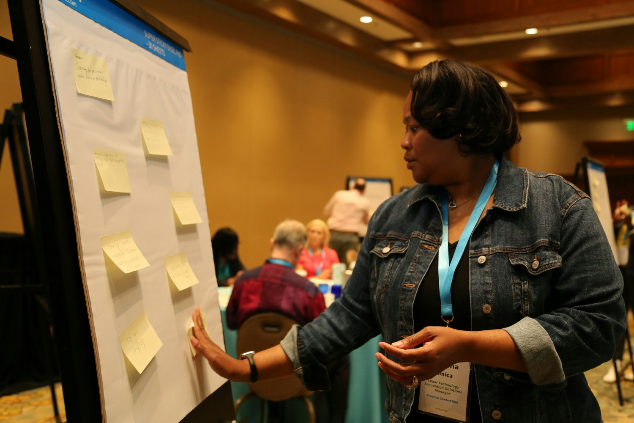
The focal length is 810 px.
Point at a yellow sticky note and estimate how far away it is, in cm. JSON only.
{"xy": [140, 341], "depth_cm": 132.7}
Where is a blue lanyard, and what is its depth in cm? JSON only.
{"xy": [462, 243], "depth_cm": 143.4}
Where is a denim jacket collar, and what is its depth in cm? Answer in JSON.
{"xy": [503, 189], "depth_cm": 144.7}
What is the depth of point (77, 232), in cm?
120.0
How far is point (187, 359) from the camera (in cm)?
149.1
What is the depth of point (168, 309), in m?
1.445
